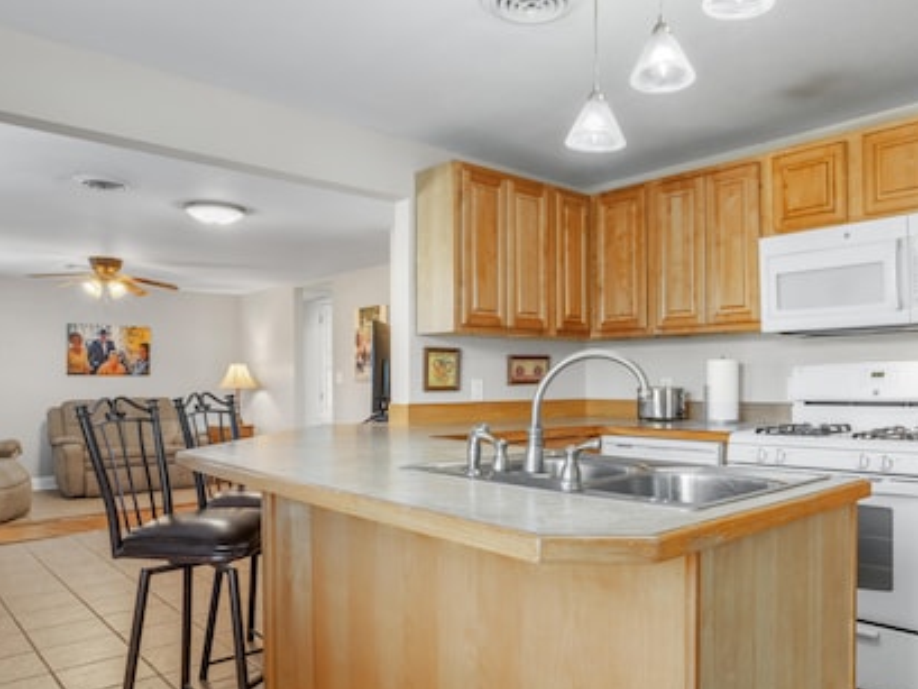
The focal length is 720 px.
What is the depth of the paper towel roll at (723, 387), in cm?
369.7
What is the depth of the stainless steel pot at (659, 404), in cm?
384.8
